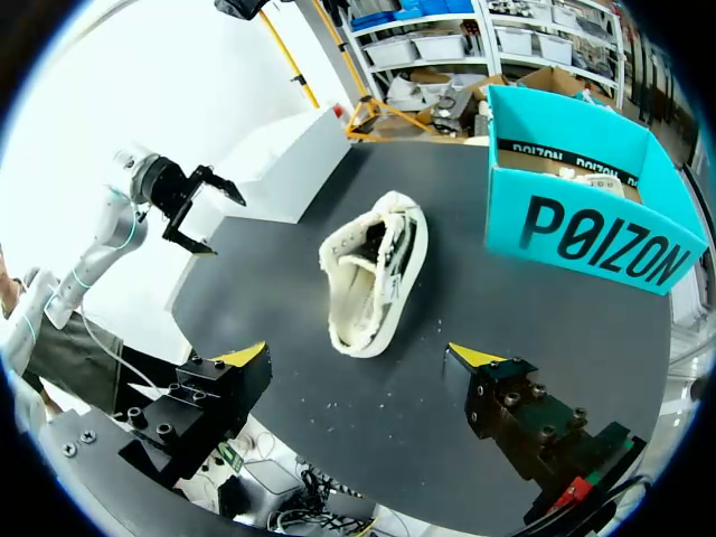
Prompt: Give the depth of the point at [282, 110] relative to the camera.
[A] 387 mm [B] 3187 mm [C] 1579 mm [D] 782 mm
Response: [C] 1579 mm

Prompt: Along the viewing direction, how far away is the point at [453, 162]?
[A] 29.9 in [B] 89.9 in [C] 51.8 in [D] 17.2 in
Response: [D] 17.2 in

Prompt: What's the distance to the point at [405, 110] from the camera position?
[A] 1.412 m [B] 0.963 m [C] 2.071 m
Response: [C] 2.071 m

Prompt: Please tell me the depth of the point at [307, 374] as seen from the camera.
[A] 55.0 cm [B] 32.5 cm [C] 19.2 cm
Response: [B] 32.5 cm

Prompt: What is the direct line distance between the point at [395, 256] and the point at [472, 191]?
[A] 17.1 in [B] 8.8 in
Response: [B] 8.8 in

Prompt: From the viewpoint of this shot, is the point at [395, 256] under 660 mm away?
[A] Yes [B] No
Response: [A] Yes

